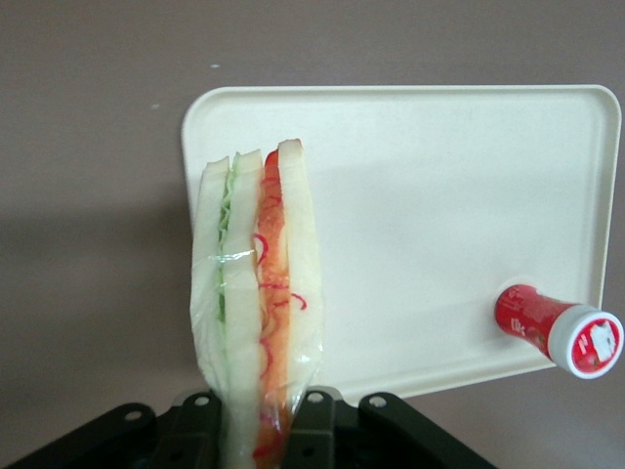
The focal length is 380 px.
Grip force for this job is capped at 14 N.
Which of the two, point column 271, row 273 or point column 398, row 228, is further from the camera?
point column 398, row 228

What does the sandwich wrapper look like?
The wrapper is clear, shiny plastic with some creases.

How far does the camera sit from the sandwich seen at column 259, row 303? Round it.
approx. 0.13 meters

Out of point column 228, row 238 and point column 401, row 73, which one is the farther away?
point column 401, row 73

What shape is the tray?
The tray is a rectangle with rounded corners.

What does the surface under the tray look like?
It is a plain, flat, grayish-brown surface.

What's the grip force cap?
14 N

